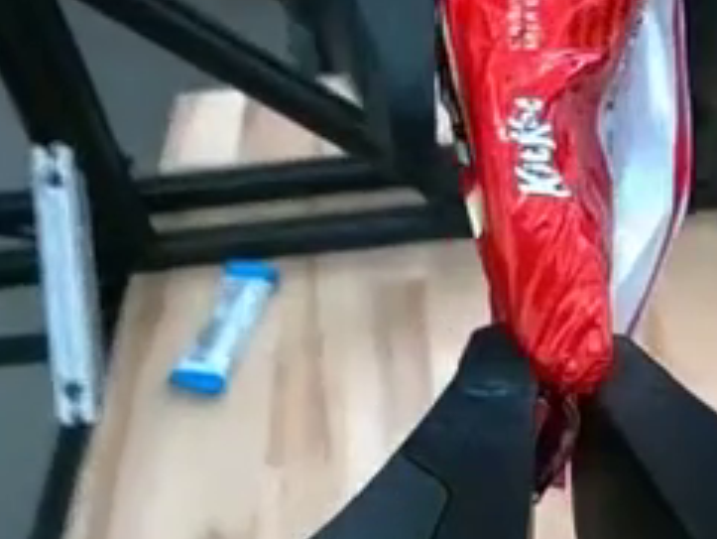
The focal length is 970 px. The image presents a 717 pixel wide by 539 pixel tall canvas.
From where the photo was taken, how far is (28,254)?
0.63 metres

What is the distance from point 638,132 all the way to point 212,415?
464mm

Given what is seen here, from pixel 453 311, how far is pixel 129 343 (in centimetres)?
19.2

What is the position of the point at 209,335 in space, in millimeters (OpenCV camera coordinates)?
(-84, 37, 581)

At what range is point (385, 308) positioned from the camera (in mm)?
580

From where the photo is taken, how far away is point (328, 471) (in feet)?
1.67

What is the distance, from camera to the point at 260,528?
1.614 ft

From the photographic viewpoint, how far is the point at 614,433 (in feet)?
0.27

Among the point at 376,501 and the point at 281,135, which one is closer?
the point at 376,501

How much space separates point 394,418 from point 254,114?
0.30 meters

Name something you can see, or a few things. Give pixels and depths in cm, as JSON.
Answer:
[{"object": "red Kit Kat", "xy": [554, 67], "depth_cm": 10.1}]

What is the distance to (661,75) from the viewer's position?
10.6cm

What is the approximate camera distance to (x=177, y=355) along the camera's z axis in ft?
1.91

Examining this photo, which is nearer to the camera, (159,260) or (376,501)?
(376,501)

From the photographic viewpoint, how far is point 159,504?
0.51 meters

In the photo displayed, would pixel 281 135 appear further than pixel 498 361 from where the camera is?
Yes

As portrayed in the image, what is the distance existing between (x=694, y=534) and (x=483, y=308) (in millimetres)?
506

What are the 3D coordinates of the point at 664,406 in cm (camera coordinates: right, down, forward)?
(2.7, 1.2, 8.3)
